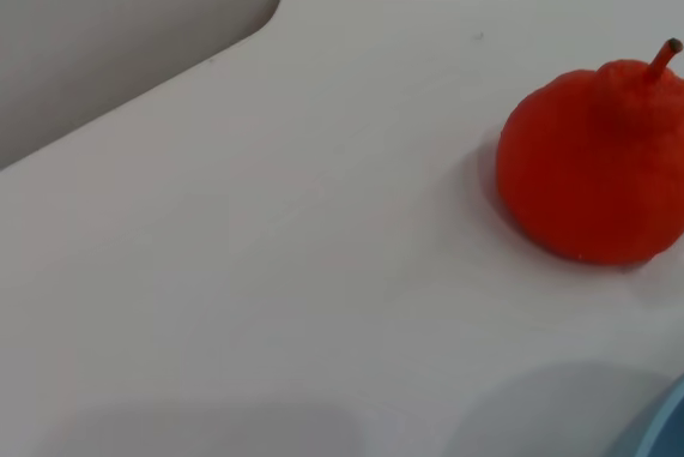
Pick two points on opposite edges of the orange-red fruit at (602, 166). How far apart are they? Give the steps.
Physical size: about 8.0 cm
Edges: (575, 70), (631, 264)
Size in the image = sqrt((631 - 575)^2 + (264 - 70)^2) = 202 px
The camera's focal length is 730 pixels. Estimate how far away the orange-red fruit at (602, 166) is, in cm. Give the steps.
Depth = focal length * physical size / size in the image = 730 * 8.0 / 202 = 28.9 cm
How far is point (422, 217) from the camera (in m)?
0.309
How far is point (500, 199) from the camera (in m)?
0.320
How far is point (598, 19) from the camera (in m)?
0.403
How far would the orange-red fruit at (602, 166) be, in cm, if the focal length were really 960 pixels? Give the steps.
Depth = focal length * physical size / size in the image = 960 * 8.0 / 202 = 38.0 cm
